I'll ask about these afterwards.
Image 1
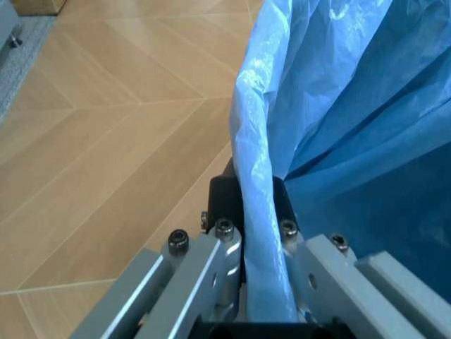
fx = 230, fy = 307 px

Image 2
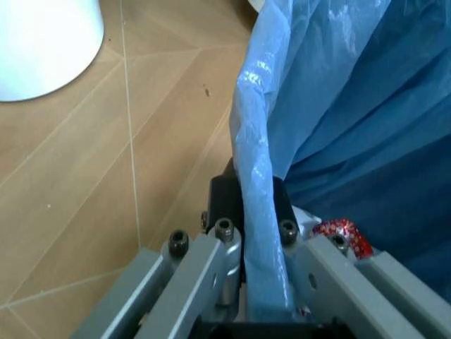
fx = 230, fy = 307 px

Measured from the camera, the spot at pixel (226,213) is 9.9 cm away.
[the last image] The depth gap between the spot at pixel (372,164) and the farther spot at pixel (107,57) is 38.3 cm.
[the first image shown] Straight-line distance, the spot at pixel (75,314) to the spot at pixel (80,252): 9.5 cm.
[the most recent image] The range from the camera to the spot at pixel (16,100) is 48.4 cm.
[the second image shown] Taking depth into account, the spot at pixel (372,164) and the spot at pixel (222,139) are 35.9 cm apart.
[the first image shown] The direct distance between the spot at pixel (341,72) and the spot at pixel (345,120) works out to 3.7 cm.
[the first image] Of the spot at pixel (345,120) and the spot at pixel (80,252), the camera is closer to the spot at pixel (345,120).
